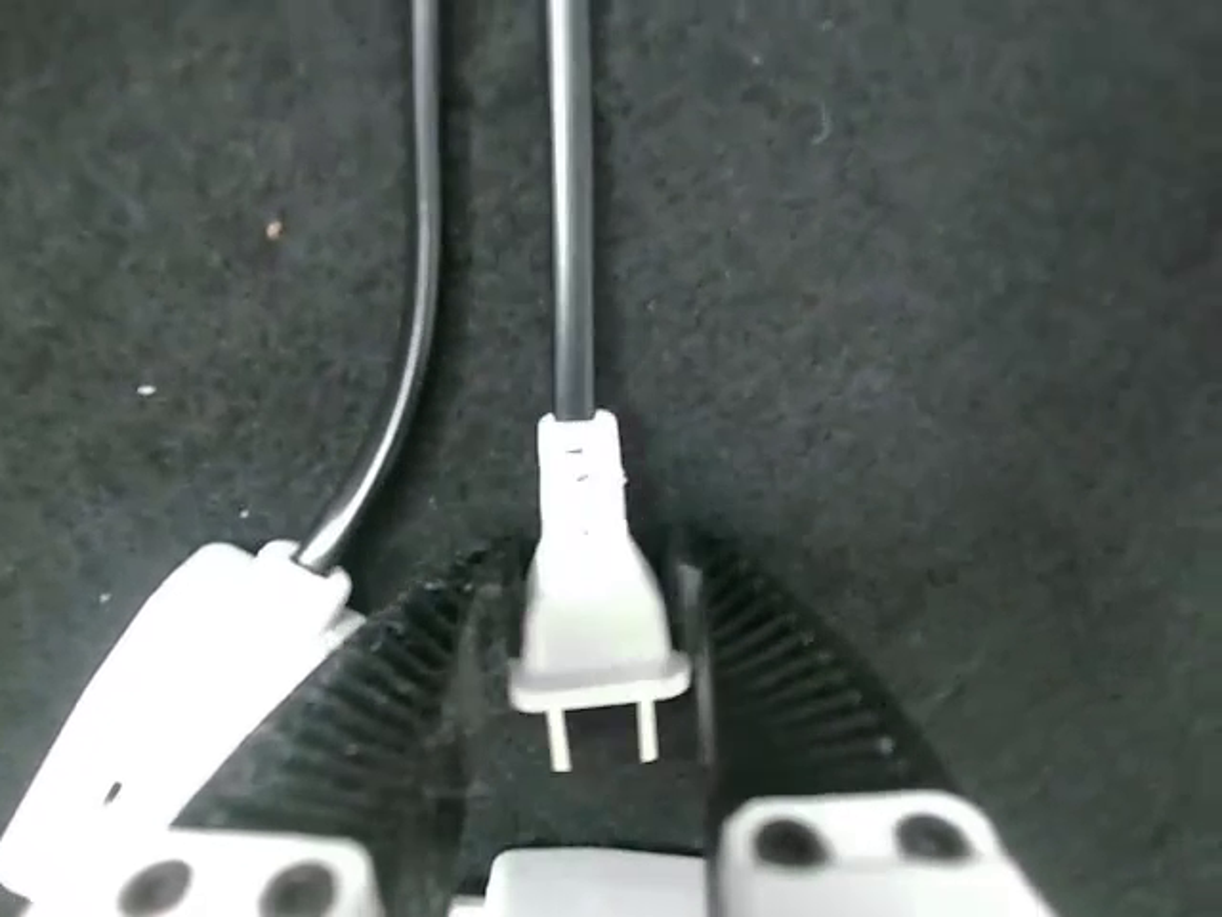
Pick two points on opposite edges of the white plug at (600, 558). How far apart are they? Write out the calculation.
True size: about 3.8 cm
Edge pixels: (600, 411), (600, 705)
Apparent size = 705 - 411 = 294 px
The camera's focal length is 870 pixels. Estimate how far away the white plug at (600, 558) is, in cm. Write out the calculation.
Distance from the camera = focal length * true size / apparent size = 870 * 3.8 / 294 = 11.2 cm
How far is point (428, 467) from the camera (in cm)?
11.1
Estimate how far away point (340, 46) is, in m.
0.092
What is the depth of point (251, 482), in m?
0.112
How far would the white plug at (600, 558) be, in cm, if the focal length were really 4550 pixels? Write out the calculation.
Distance from the camera = focal length * true size / apparent size = 4550 * 3.8 / 294 = 58.8 cm
